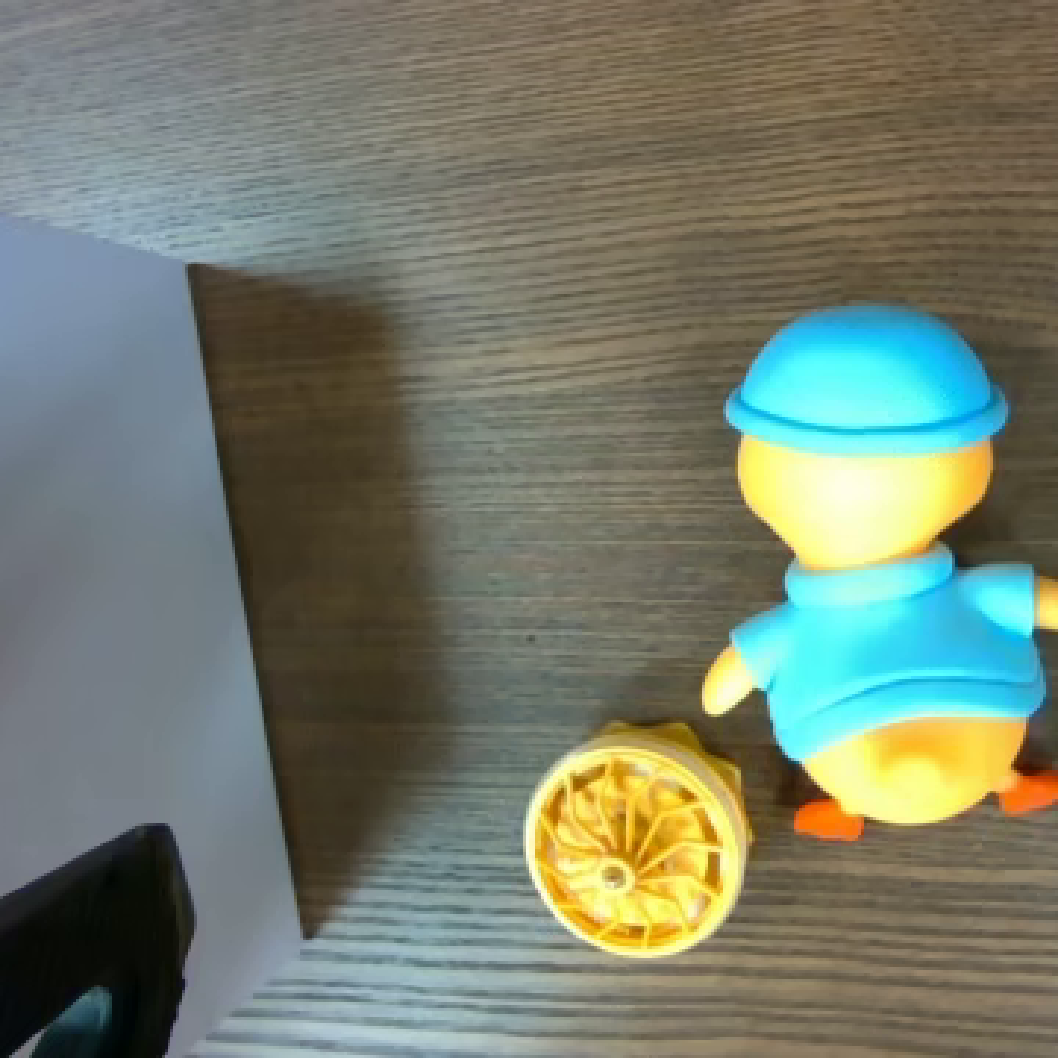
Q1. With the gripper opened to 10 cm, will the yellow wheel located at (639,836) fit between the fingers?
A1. Yes.

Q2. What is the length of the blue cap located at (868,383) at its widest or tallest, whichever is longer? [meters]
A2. Approx. 0.046 m.

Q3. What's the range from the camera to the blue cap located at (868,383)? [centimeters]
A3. Approx. 17.4 cm.

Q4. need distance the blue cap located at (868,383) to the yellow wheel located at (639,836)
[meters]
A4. Approx. 0.111 m.

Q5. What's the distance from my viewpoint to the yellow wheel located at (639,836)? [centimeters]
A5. Approx. 21.3 cm.

